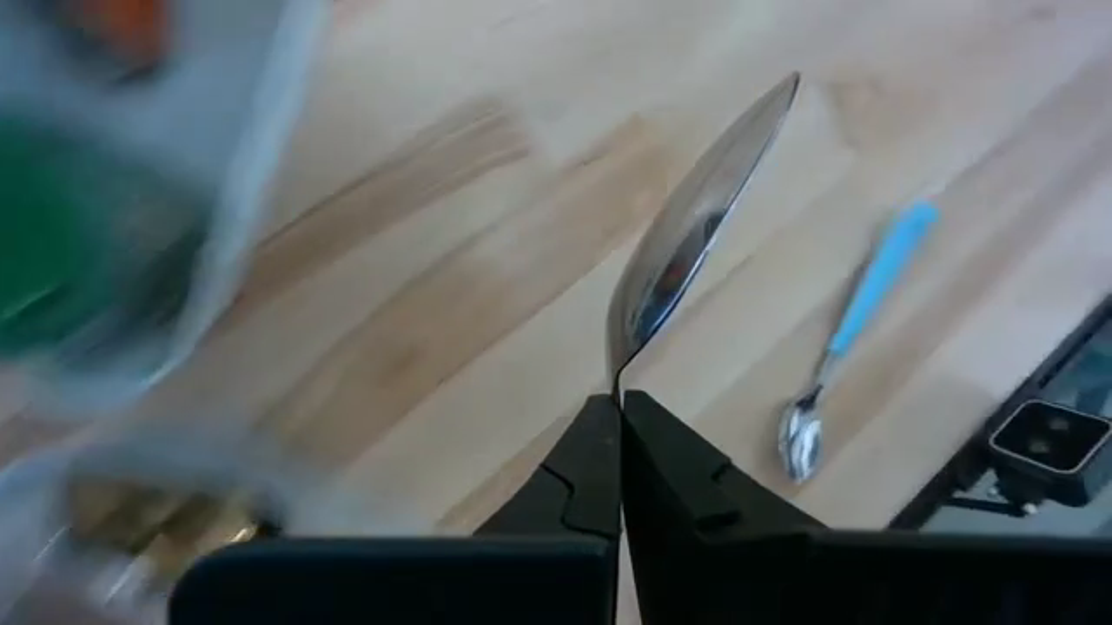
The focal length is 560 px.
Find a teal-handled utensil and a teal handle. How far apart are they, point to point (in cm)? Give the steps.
Teal-handled utensil: pixel (801, 422), depth ≈ 27.9 cm
Teal handle: pixel (906, 233), depth ≈ 28.8 cm
Gap in the image plane ≈ 11.2 cm
Depth gap = 28.8 - 27.9 = 0.9 cm
Straight-line distance = sqrt(gap in the image plane^2 + depth gap^2) = sqrt(11.2^2 + 0.9^2) = 11.2 cm
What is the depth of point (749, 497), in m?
0.066
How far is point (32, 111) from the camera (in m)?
0.181
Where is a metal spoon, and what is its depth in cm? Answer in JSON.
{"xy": [678, 242], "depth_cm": 10.2}
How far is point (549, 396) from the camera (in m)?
0.247
